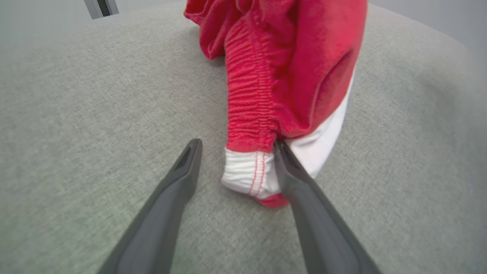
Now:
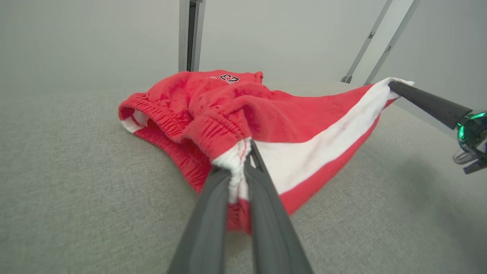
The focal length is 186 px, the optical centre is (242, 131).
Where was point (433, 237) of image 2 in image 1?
[386, 117]
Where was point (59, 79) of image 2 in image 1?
out of view
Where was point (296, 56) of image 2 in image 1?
out of view
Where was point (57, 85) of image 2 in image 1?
out of view
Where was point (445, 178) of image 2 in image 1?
[403, 54]
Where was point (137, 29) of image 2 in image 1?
out of view
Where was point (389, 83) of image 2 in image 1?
out of view
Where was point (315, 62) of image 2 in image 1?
out of view
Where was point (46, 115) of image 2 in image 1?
out of view
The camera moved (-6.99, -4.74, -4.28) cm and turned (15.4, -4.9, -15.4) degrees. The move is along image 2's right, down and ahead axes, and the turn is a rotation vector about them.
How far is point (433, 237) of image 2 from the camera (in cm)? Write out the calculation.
Same point in image 1: (386, 117)
Lens distortion: too large to triangulate
Estimated depth ≈ 17.4 cm
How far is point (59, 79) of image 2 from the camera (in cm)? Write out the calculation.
Same point in image 1: out of view, so can't triangulate
Estimated depth ≈ 46.5 cm
